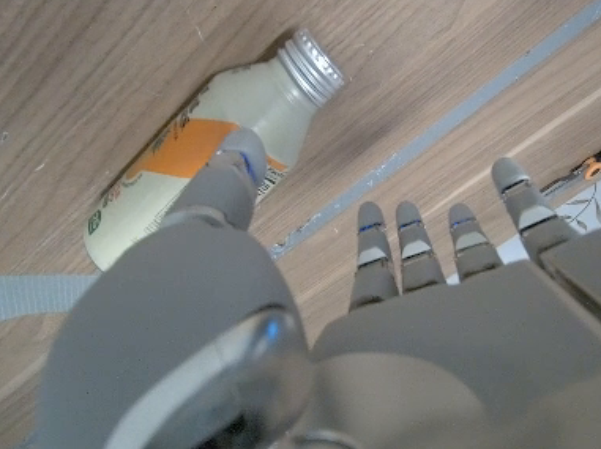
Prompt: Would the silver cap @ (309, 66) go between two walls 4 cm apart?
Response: yes

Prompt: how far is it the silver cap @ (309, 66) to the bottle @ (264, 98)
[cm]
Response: 2.9 cm

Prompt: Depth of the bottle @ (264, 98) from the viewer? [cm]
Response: 19.0 cm

